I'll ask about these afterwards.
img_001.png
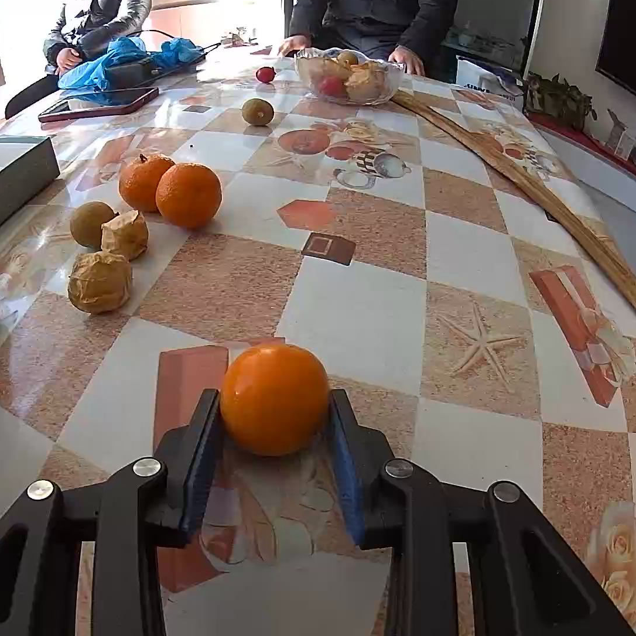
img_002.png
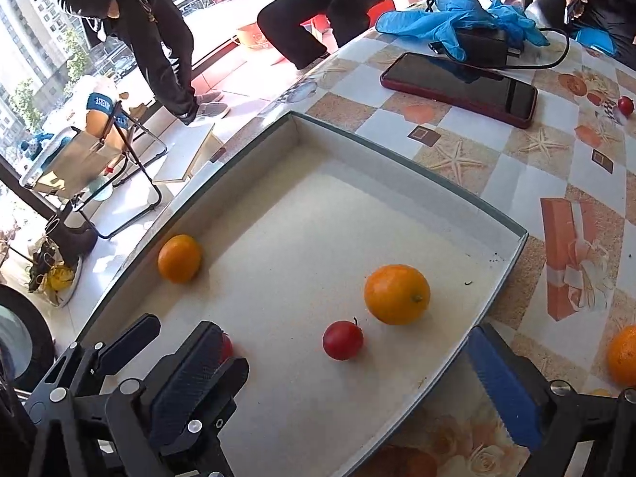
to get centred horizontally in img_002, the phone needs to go left.
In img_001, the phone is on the left.
